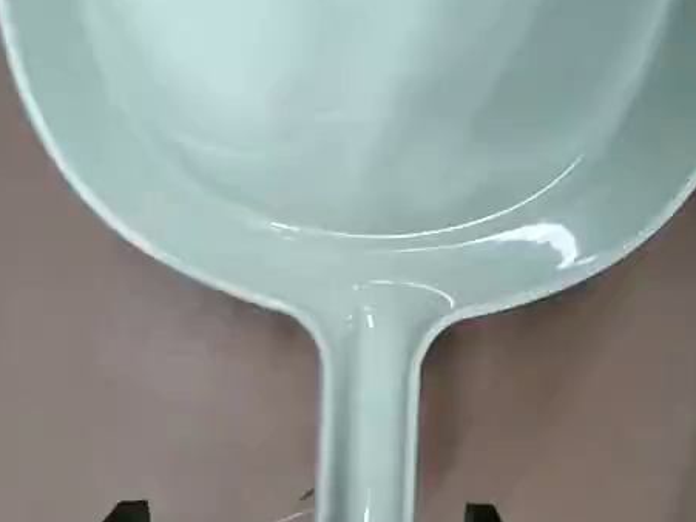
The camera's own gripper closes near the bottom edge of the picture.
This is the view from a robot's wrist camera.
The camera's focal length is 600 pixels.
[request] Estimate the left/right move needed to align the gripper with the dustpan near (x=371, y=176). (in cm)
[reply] right: 1.7
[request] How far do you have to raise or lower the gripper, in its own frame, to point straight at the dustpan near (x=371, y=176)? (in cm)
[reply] up: 9.5
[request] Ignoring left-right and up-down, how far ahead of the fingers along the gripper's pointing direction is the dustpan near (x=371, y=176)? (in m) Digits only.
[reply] 0.073
